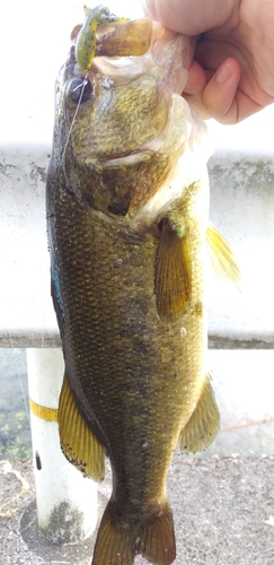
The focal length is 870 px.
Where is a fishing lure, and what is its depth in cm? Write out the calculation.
Position in the image: (90, 34)
Opposite edges: (78, 64), (105, 6)
Size in the image = sqrt((105 - 78)^2 + (64 - 6)^2) = 64 px
Real size: about 4.5 cm
Depth = focal length * real size / size in the image = 870 * 4.5 / 64 = 61.2 cm
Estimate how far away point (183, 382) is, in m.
0.703
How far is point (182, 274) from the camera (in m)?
0.648
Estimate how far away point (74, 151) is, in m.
0.654
